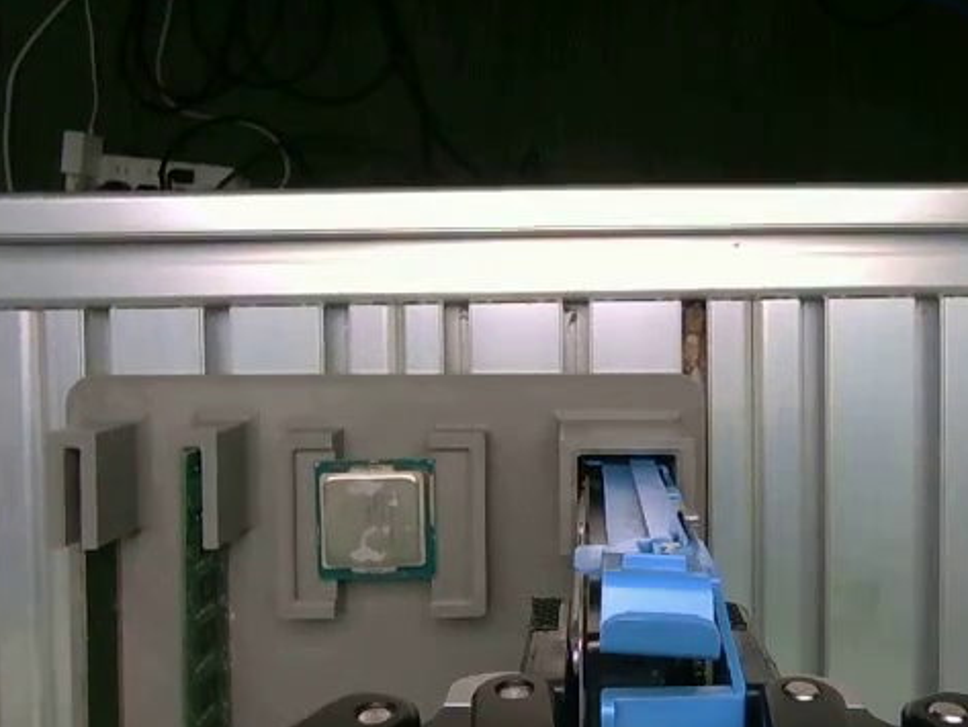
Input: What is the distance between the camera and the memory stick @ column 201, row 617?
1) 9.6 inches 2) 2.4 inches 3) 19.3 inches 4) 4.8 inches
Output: 1) 9.6 inches
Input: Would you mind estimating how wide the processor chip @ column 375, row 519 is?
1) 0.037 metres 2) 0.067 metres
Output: 1) 0.037 metres
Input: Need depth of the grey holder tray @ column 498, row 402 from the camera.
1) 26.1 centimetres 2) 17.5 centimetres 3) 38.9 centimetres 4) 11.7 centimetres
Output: 1) 26.1 centimetres
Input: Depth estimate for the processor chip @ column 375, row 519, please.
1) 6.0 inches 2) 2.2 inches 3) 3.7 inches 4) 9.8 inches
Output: 4) 9.8 inches
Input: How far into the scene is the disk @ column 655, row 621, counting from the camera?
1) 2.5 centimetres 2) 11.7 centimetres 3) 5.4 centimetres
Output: 2) 11.7 centimetres
